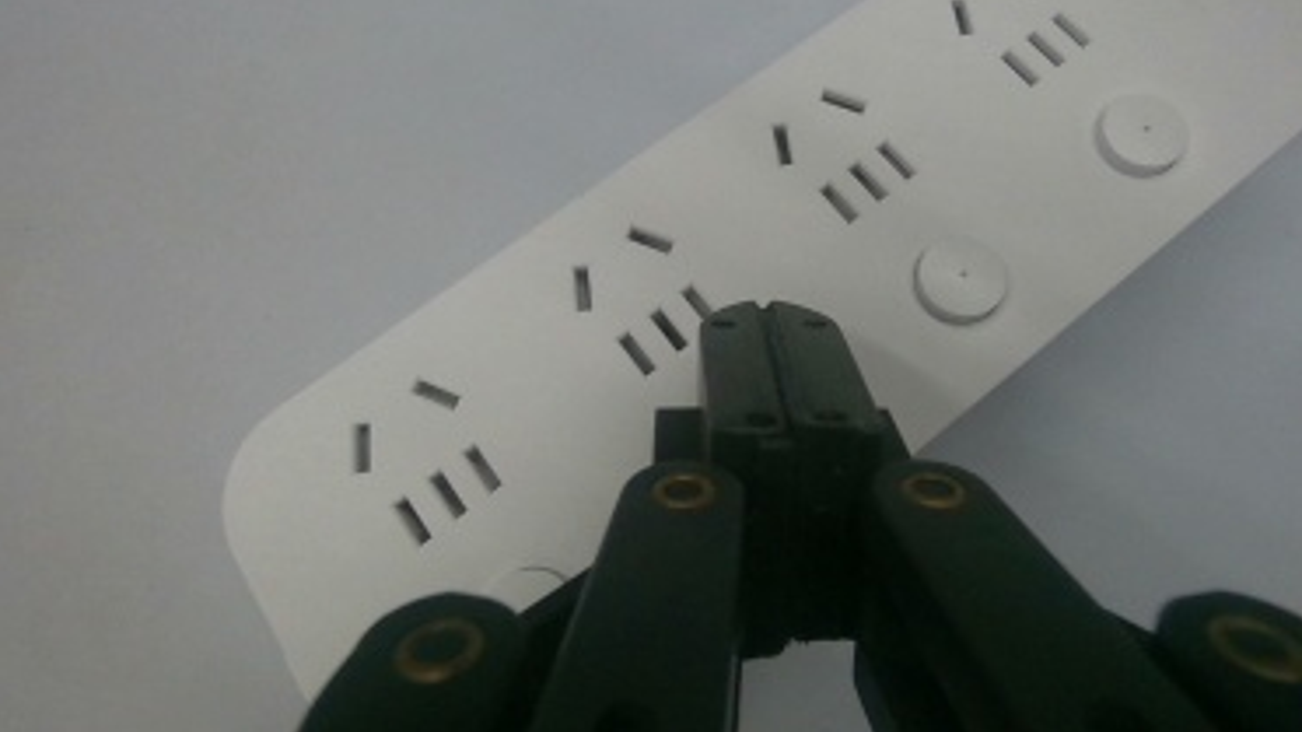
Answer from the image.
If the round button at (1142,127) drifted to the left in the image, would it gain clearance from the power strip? No
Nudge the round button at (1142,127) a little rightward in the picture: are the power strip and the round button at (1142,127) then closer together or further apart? Further apart
